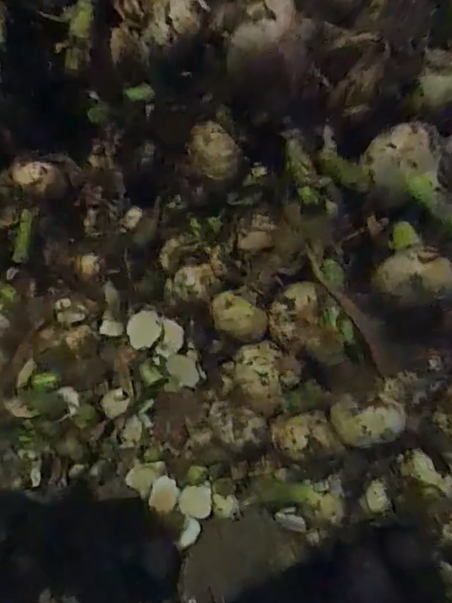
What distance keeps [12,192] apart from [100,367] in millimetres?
195

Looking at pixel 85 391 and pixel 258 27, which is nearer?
pixel 258 27

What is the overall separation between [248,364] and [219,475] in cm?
12.5

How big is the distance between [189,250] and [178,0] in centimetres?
19.1

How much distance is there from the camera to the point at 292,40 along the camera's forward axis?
28.5 cm

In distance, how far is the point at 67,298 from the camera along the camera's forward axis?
48.9 cm

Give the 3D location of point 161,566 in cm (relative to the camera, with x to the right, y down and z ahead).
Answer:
(-5.8, 23.5, 40.6)

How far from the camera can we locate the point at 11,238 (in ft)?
1.559

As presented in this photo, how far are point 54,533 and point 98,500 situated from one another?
0.147ft

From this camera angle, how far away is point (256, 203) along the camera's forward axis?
14.14 inches

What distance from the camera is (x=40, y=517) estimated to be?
413 millimetres

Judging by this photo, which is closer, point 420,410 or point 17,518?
point 420,410

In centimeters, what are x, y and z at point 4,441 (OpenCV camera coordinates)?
(-20.7, 13.0, 42.8)

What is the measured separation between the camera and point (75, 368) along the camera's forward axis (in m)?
0.469

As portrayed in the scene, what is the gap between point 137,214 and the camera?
0.449 metres

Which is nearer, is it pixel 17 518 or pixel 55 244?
pixel 17 518

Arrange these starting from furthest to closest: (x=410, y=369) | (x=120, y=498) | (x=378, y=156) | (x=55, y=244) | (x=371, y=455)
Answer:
(x=55, y=244)
(x=120, y=498)
(x=371, y=455)
(x=410, y=369)
(x=378, y=156)

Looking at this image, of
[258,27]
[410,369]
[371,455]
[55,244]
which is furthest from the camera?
[55,244]

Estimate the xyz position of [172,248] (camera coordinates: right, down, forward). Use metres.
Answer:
(-0.050, -0.049, 0.425)

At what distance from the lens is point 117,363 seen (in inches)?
18.74

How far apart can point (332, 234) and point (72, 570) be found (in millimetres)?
358

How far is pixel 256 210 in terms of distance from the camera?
360 mm

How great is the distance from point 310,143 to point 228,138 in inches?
2.49
